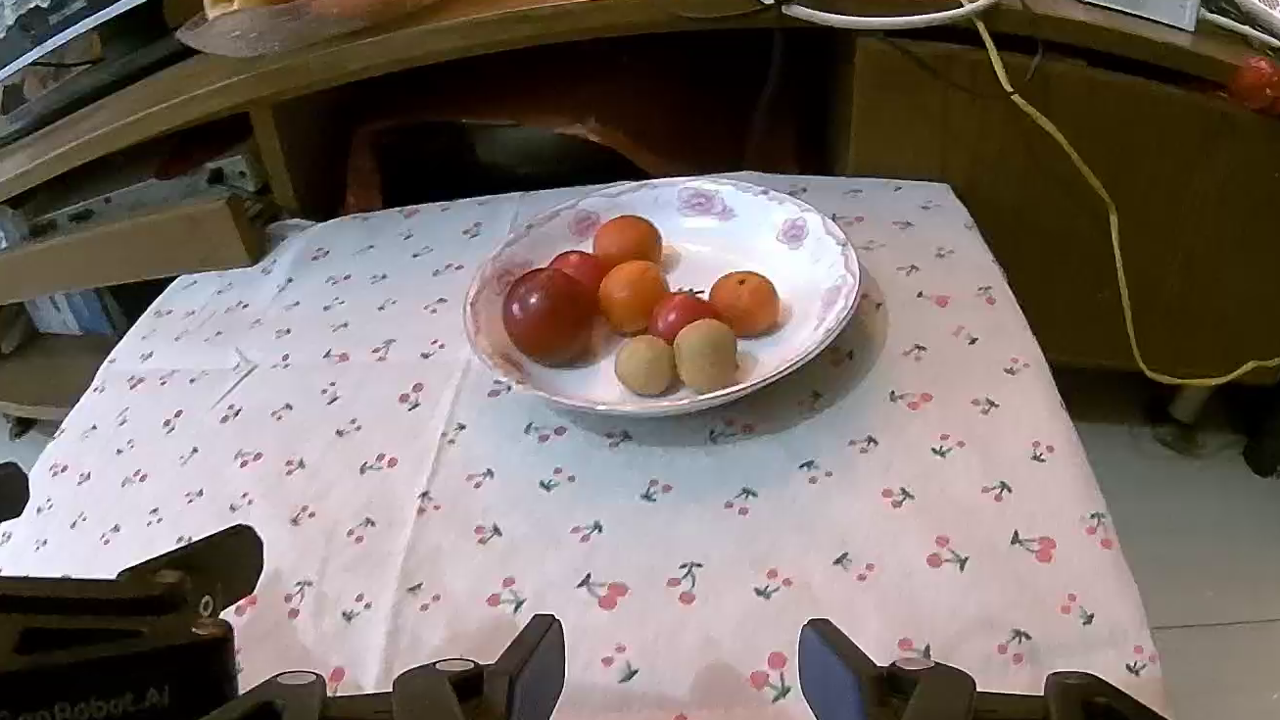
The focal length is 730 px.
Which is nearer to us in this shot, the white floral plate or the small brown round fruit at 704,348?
The small brown round fruit.
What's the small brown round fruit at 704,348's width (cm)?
2.5 centimetres.
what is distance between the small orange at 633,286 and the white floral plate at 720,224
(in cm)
8.1 centimetres.
